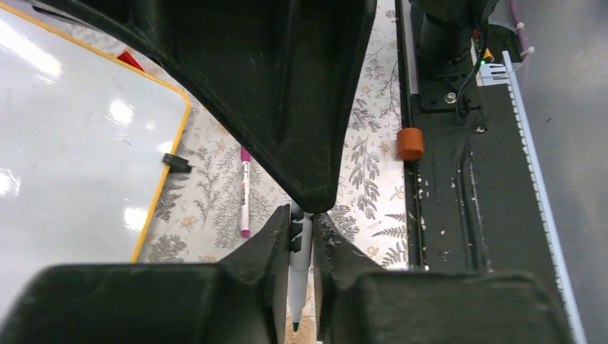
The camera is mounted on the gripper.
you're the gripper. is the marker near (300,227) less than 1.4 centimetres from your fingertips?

no

